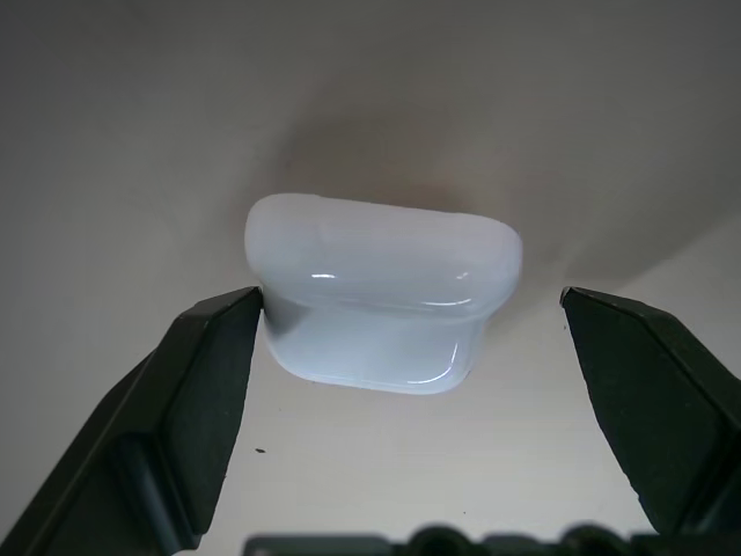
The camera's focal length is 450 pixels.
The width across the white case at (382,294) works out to 46mm.
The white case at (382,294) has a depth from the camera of 83mm.
